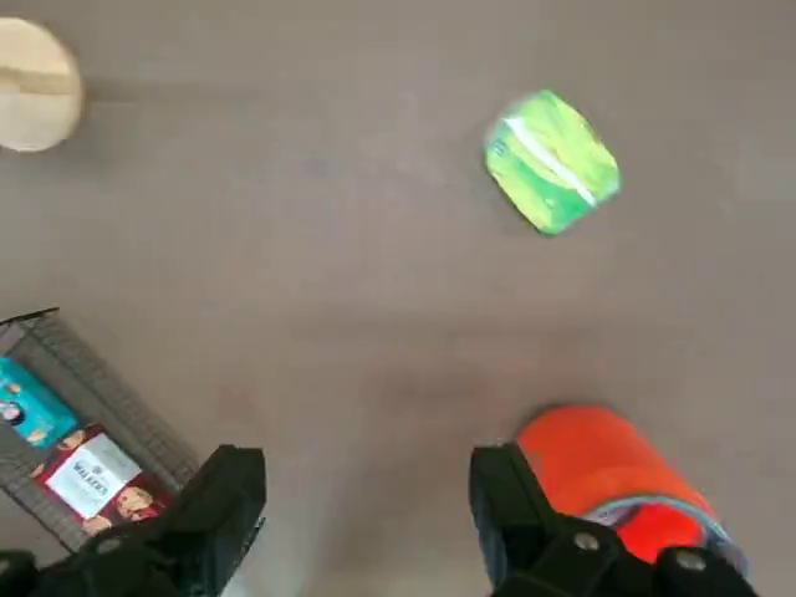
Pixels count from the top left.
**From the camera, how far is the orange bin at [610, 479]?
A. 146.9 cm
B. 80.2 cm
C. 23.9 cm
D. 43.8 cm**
D.

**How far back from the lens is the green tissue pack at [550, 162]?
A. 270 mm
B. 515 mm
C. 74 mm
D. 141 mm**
B.

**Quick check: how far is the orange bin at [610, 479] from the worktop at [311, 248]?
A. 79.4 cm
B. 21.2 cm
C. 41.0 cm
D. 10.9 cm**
C.

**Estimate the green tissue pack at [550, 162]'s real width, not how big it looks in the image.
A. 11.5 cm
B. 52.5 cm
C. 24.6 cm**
A.

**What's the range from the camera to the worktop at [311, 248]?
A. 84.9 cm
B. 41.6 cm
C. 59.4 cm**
C.

